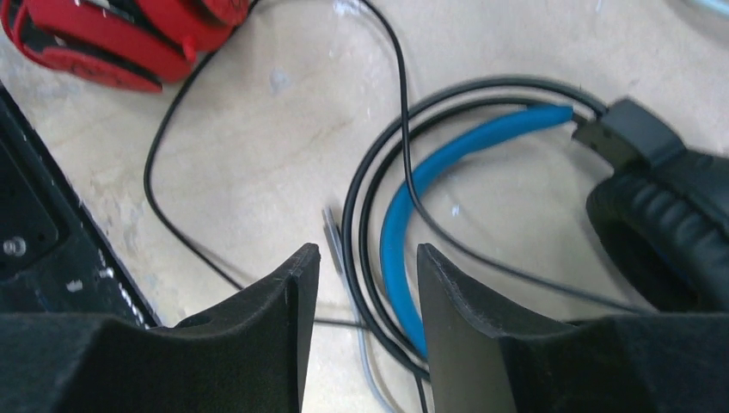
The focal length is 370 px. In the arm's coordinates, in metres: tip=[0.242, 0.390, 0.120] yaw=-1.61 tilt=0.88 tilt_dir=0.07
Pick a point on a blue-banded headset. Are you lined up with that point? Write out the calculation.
Blue-banded headset: at (659, 204)
Where the gripper would land if it went straight down: (387, 233)
Error right in the image ≈ 0.127 m
Error up in the image ≈ 0.019 m
Image right, in the arm's axes = (cos(yaw), sin(yaw)) = (cos(-1.61), sin(-1.61)) = (-0.039, -0.999)
Image up, in the arm's axes = (-sin(yaw), cos(yaw)) = (0.999, -0.039)
Move = error right × image right + error up × image up = 0.127 × (-0.039, -0.999) + 0.019 × (0.999, -0.039) = (0.014, -0.128) m
Target = tip + move = (0.242, 0.390) + (0.014, -0.128) = (0.256, 0.262) m
Distance to move = √(0.014² + (-0.128)²) = 0.129 m
Lined up (within 0.02 m)? 0.129 ≥ 0.02, so no
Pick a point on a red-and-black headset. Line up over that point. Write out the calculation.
Red-and-black headset: at (127, 43)
Where the gripper would land if it went straight down: (387, 233)
Error right in the image ≈ -0.136 m
Error up in the image ≈ 0.106 m
Image right, in the arm's axes = (cos(yaw), sin(yaw)) = (cos(-1.61), sin(-1.61)) = (-0.039, -0.999)
Image up, in the arm's axes = (-sin(yaw), cos(yaw)) = (0.999, -0.039)
Move = error right × image right + error up × image up = -0.136 × (-0.039, -0.999) + 0.106 × (0.999, -0.039) = (0.111, 0.132) m
Target = tip + move = (0.242, 0.390) + (0.111, 0.132) = (0.353, 0.522) m
Distance to move = √(0.111² + 0.132²) = 0.172 m
Lined up before the move (within 0.02 m)? 0.172 ≥ 0.02, so no
